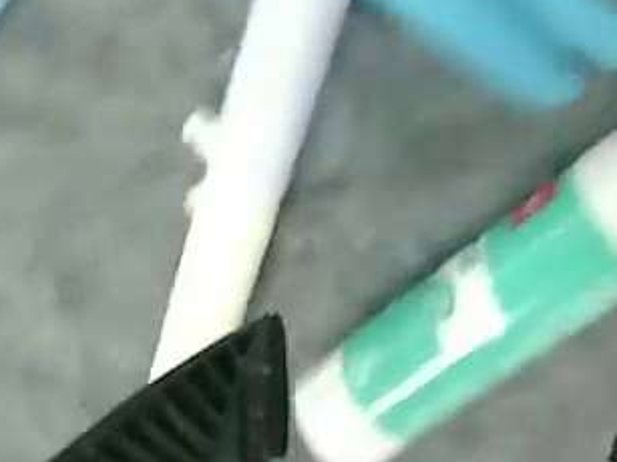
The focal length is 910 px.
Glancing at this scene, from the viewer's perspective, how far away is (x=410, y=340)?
0.149m

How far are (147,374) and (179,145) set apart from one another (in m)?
0.051

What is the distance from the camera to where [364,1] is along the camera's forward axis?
0.407 ft

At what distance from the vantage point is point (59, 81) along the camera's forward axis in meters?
0.135

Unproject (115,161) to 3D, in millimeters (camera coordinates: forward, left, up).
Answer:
(143, 30, 11)

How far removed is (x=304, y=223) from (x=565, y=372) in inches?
2.18

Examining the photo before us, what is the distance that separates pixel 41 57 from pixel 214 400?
0.056 m

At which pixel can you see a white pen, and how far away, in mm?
(266, 127), 132 mm

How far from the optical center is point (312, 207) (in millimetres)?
145

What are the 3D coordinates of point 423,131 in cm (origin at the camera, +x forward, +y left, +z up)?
(13.6, -1.7, 1.5)

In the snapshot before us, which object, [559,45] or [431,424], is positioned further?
[431,424]

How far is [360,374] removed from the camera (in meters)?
0.155

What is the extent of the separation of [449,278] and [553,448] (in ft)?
0.164

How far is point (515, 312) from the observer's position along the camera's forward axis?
0.459 ft

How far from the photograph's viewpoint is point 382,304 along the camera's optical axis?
0.156m

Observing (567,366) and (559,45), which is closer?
(559,45)

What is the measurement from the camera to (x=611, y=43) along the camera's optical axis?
11.4cm
